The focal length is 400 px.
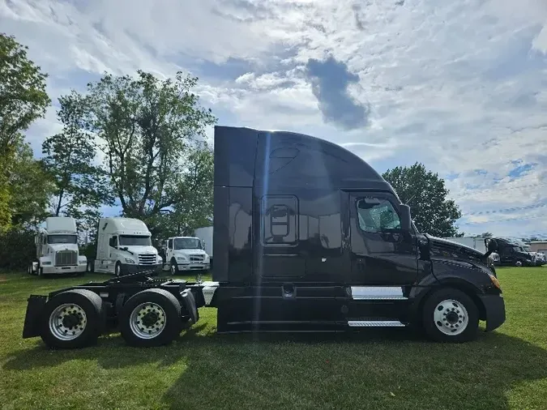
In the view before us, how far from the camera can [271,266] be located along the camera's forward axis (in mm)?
6844

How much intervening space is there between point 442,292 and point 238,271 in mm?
3535

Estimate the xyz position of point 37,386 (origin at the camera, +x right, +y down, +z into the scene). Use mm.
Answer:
(-2886, 2227, 4922)

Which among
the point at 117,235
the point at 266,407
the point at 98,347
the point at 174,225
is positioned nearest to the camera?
the point at 266,407

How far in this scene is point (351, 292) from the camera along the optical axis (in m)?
6.86

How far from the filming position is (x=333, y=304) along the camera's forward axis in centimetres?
682

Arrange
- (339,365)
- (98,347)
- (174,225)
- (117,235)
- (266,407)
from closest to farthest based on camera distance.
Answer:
(266,407) → (339,365) → (98,347) → (117,235) → (174,225)

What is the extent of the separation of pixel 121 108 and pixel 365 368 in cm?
3300

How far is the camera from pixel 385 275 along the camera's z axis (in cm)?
694

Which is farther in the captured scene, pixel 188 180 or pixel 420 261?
pixel 188 180

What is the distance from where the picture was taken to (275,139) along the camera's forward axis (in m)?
7.18

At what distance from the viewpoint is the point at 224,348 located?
655cm

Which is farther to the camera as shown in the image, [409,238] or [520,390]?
[409,238]

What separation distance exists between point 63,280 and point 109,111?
1701cm

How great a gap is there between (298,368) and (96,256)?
906 inches

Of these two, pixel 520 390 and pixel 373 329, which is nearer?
pixel 520 390

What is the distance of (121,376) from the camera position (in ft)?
17.3

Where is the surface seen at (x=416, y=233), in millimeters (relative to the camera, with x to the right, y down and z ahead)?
(2504, 505, 7059)

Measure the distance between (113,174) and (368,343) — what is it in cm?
3145

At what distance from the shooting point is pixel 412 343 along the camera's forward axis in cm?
686

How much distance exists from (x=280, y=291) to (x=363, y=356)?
5.43ft

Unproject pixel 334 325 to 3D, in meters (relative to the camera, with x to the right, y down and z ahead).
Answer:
(1.03, 2.04, 6.81)

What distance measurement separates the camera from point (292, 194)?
7.00m
